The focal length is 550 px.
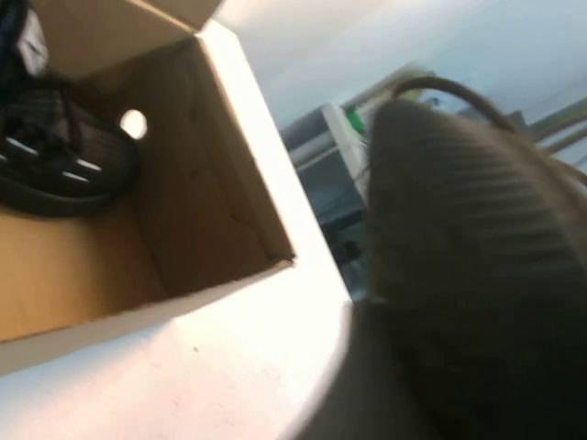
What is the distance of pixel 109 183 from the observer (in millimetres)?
426

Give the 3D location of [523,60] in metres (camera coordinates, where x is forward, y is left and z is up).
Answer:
(1.708, -0.710, 0.523)

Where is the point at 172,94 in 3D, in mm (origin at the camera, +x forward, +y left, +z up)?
(484, 101, 120)

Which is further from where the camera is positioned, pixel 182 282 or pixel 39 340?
pixel 182 282

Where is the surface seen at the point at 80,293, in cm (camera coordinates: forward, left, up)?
(40.4, 15.1, -4.4)

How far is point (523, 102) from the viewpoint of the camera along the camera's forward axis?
2.051m

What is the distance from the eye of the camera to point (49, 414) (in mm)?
349

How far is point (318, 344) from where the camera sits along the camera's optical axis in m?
0.717

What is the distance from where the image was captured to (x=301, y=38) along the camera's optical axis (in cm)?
107.3

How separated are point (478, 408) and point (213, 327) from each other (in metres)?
0.477

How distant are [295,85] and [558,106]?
1460 mm

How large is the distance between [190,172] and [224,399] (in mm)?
205

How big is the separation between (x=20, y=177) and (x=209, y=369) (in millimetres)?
240

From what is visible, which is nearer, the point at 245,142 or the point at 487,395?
the point at 487,395

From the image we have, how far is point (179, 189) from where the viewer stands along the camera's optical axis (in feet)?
1.574

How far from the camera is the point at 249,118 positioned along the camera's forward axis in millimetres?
867

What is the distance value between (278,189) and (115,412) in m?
0.499

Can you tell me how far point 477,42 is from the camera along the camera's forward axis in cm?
144.8

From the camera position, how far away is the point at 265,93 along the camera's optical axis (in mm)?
1220

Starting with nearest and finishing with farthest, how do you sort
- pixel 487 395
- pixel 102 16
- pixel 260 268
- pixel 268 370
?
pixel 487 395 < pixel 102 16 < pixel 260 268 < pixel 268 370

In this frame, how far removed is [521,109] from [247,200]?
1967 mm

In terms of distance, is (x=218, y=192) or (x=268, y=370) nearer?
(x=218, y=192)

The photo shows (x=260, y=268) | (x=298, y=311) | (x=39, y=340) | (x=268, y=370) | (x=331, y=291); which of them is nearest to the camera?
(x=39, y=340)
